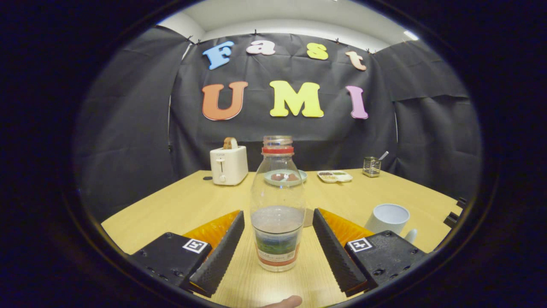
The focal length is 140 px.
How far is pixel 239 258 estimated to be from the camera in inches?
6.89

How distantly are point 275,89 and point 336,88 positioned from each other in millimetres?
449

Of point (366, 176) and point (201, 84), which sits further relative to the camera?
point (201, 84)

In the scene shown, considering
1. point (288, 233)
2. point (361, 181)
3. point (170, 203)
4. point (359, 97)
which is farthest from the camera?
point (359, 97)

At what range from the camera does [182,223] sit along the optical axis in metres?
0.249

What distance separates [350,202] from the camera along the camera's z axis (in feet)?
1.207

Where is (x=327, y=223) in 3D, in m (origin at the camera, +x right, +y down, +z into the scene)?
(0.044, 0.066, 0.108)

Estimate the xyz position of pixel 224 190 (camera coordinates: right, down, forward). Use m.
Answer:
(-0.199, 0.133, 0.489)

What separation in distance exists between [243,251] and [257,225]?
0.141m

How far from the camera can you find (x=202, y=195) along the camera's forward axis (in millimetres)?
430

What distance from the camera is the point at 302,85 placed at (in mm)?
805

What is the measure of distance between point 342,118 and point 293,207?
0.906 meters

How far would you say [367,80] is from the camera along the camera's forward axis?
2.708 ft

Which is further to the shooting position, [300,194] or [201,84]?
[201,84]

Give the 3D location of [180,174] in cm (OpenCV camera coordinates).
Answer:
(-64.1, 11.1, 76.2)

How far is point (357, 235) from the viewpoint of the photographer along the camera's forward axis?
8.2 cm

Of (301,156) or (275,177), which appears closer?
(275,177)

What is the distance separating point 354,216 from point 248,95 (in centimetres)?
87.5

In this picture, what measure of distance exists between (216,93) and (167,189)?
0.701 m

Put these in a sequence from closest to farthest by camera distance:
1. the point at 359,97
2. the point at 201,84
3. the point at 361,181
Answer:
the point at 361,181 < the point at 201,84 < the point at 359,97

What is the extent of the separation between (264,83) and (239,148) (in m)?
0.536

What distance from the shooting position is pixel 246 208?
0.365 m

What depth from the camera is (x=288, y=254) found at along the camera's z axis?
127 mm
